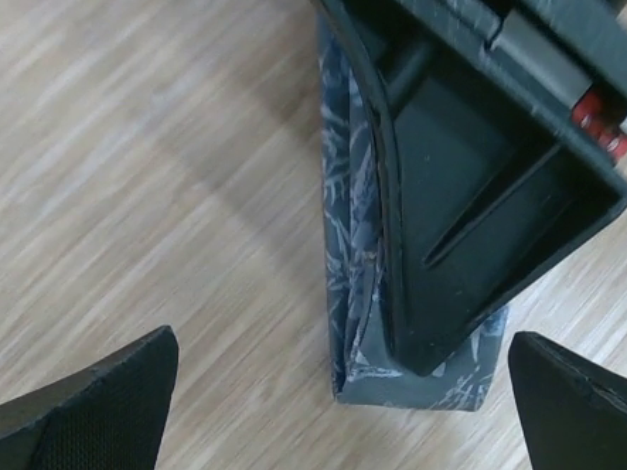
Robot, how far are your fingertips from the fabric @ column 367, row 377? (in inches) Around 1.1 in, I'd say.
